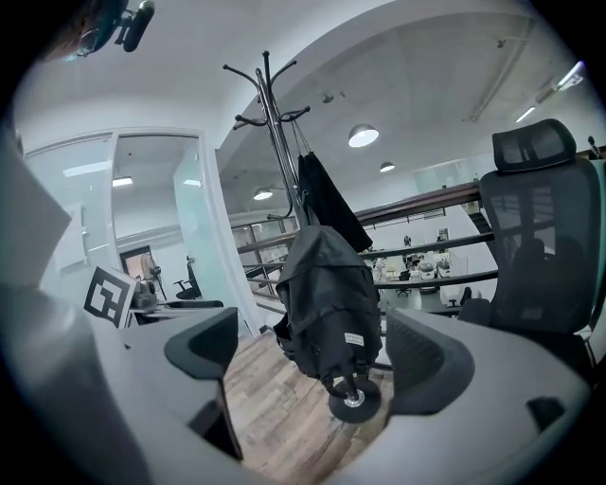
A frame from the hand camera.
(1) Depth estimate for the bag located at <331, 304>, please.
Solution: 31.6 centimetres
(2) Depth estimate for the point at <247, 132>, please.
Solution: 121.0 centimetres
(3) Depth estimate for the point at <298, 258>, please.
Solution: 30.0 centimetres
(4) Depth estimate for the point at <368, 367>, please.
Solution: 29.9 centimetres
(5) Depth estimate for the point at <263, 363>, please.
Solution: 96.7 centimetres
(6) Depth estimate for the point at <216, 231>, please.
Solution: 122.7 centimetres
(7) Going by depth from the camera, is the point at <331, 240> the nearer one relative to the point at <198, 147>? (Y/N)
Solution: Y
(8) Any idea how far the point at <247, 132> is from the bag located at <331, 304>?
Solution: 168.7 centimetres
